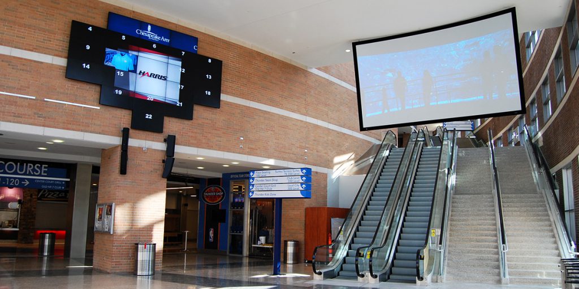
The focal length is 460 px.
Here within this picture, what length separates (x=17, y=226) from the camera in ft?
69.8

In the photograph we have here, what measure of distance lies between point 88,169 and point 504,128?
20.6m

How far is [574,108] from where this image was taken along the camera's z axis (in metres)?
11.3

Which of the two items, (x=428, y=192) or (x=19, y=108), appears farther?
(x=428, y=192)

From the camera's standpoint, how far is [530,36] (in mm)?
19031

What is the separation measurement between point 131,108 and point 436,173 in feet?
27.8

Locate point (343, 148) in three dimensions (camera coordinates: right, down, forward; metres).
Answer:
(2.13, 0.17, 18.11)

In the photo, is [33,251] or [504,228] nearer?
[504,228]

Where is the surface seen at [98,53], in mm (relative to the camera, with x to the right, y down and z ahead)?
(-4553, -2165, 10945)

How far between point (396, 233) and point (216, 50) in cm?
725

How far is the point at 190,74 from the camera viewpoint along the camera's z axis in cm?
1267

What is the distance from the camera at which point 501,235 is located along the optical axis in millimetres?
9617

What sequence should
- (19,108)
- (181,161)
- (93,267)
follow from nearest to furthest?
(19,108), (93,267), (181,161)

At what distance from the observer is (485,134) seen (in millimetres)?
31375

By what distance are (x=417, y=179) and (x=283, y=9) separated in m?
6.59

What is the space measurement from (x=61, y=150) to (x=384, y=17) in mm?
10197

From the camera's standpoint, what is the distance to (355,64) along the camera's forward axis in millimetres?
14531

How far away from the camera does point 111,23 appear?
1130cm

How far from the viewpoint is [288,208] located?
15766 mm

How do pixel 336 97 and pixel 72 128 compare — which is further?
pixel 336 97

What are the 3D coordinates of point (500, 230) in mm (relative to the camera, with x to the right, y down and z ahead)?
(4510, 1829, 9797)

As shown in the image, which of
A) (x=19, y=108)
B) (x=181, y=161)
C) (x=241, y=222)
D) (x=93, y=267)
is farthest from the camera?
(x=241, y=222)

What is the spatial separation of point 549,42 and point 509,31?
4.11 meters
